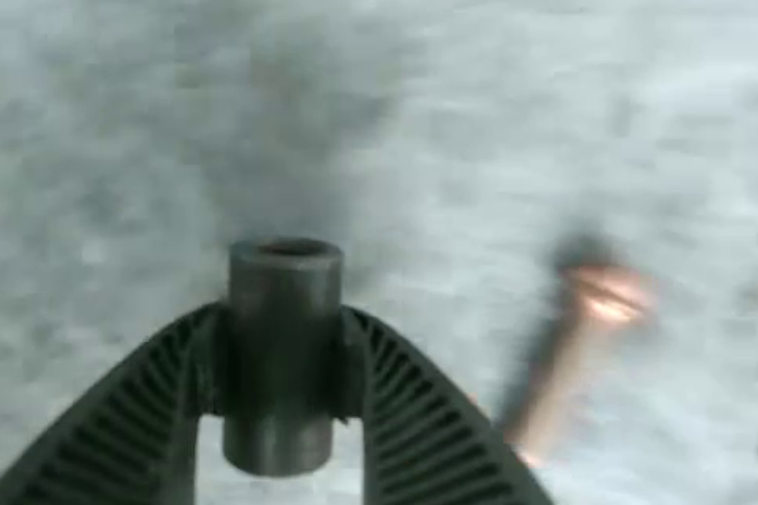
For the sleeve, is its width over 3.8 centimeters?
no
